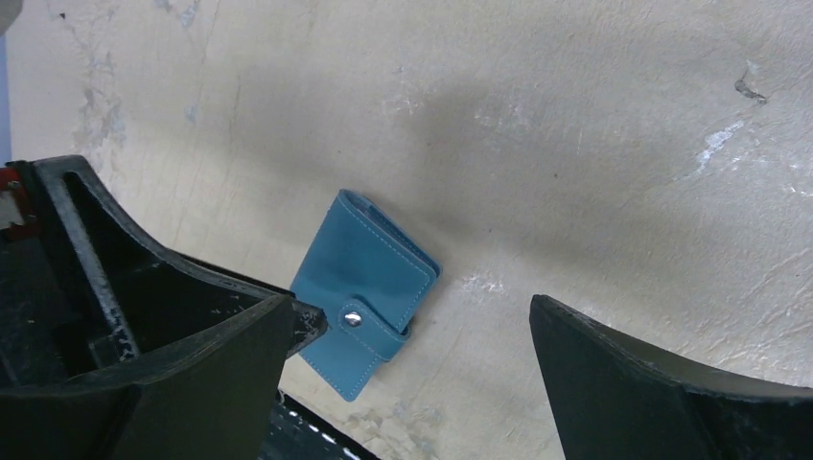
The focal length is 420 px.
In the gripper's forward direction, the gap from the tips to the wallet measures 58 mm.
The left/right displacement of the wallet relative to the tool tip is 23 mm left.
